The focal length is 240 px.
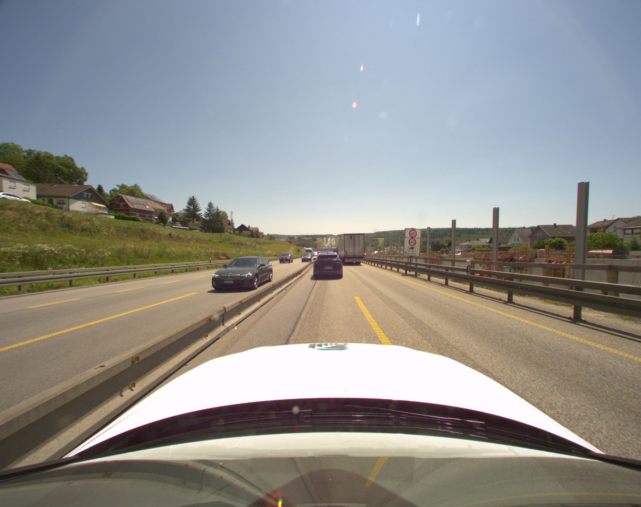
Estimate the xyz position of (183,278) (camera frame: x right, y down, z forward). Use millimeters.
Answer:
(-9680, 1794, 16451)

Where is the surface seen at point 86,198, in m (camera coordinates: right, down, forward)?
(-62.88, -14.07, 63.36)

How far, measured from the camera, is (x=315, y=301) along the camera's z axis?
7585 mm

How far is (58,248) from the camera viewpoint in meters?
17.0

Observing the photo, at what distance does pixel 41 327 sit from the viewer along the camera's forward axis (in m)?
5.29

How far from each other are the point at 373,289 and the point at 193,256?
29.7m

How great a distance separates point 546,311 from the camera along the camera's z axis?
6141 mm

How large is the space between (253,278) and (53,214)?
140ft

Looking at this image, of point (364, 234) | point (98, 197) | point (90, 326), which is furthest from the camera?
point (98, 197)

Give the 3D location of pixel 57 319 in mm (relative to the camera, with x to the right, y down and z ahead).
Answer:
(-6717, 1657, 6011)

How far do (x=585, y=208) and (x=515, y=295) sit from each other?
17.2ft

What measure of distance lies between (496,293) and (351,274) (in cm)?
951

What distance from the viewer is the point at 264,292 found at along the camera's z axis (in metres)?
7.67

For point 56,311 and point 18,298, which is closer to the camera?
point 56,311

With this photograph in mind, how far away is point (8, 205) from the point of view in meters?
30.1

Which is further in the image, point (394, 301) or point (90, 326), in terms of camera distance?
point (394, 301)

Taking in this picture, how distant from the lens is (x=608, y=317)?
18.0 feet

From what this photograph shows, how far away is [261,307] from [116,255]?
2045cm

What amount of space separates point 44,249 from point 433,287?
74.0ft

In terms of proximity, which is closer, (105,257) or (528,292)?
(528,292)

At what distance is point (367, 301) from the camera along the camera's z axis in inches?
301

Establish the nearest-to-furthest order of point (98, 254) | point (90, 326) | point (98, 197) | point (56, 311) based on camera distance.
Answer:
point (90, 326) < point (56, 311) < point (98, 254) < point (98, 197)

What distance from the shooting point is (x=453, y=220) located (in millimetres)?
19565
